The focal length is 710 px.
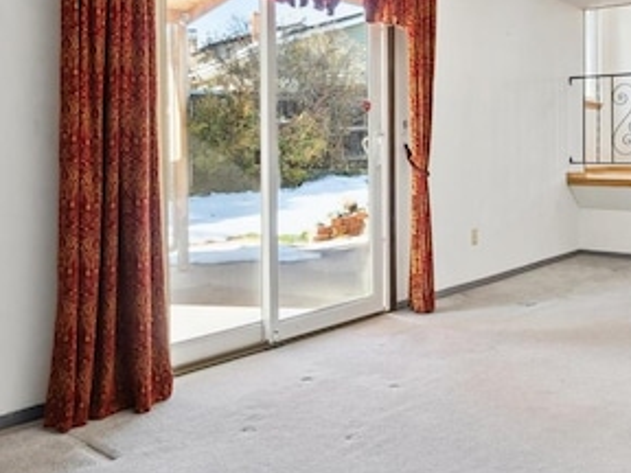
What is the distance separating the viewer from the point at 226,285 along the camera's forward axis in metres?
3.93

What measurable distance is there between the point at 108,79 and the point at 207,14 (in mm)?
848

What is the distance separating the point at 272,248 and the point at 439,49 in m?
1.88

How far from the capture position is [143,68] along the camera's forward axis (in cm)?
309

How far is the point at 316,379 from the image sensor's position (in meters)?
3.43

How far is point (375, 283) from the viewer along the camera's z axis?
4631 millimetres

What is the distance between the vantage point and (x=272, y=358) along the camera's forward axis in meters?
3.82

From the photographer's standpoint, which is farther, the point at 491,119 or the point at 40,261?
the point at 491,119

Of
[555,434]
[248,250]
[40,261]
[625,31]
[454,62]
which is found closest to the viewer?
[555,434]

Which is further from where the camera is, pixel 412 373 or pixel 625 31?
pixel 625 31

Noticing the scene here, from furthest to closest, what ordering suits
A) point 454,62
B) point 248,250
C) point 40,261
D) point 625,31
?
point 625,31, point 454,62, point 248,250, point 40,261

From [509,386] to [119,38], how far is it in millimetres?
2229

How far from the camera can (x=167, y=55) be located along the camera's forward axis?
11.2 feet

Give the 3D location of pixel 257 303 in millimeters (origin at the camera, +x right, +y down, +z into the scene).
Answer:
(-287, 348, 4022)

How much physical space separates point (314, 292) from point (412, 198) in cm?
86

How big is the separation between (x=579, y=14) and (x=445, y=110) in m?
2.56

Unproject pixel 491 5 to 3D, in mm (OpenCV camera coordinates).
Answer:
(1354, -1787, 5165)

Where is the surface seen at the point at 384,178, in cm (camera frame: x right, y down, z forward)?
(46, -38, 457)

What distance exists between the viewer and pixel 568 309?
4482 mm

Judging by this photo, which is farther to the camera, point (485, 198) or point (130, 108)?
point (485, 198)

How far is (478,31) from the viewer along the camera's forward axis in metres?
5.05

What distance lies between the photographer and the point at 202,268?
3.83 m

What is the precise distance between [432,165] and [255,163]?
142 centimetres
